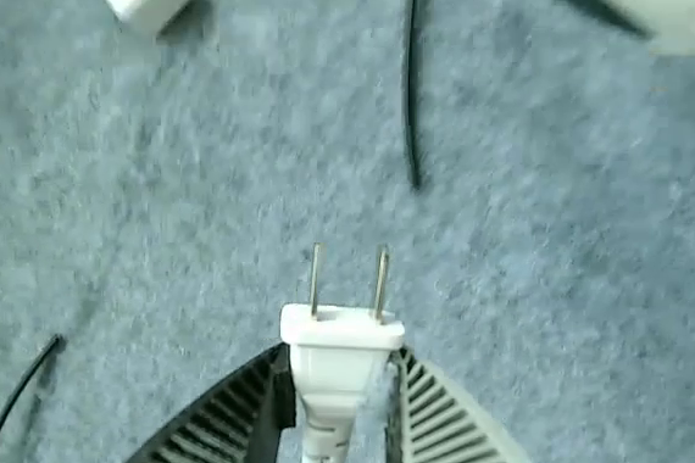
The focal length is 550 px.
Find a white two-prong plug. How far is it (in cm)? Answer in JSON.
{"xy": [343, 345], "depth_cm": 11.8}
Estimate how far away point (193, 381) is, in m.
0.237
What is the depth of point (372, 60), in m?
0.203
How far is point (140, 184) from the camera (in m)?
0.228
